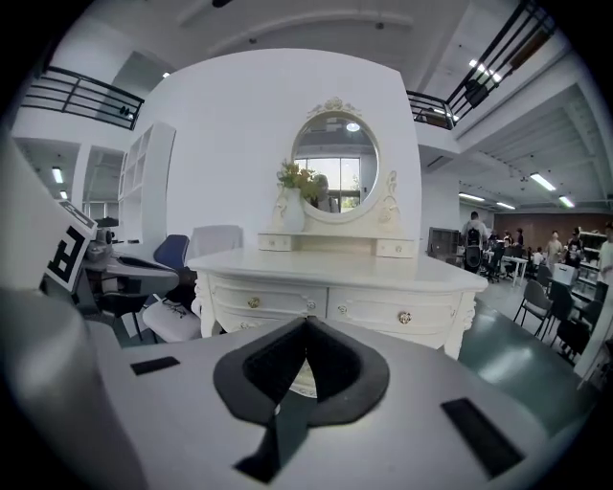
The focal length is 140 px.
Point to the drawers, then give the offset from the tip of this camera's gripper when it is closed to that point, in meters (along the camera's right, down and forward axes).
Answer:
(336, 305), offset (0.083, 0.100, 0.252)

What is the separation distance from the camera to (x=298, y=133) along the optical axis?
2.166ft

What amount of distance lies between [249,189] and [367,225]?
67.8 centimetres

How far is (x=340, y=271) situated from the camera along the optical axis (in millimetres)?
372

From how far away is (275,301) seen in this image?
15.03 inches

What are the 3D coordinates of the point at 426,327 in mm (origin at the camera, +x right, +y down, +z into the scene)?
(320, 217, 294)

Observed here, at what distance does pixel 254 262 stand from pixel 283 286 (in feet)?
0.43

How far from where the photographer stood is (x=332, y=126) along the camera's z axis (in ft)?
2.11

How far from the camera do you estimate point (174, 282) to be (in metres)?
0.16

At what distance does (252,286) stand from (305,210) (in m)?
0.45

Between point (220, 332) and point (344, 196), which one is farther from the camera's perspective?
point (344, 196)

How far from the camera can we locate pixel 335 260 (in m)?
0.49

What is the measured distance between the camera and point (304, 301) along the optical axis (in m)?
0.37

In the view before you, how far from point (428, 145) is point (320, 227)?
2667 mm

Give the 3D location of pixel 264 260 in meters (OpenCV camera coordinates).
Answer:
(-0.142, 0.046, 0.469)

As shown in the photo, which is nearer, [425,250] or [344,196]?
[344,196]

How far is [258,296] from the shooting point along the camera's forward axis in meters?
0.38

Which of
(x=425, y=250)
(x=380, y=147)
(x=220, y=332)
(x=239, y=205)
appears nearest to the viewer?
(x=220, y=332)
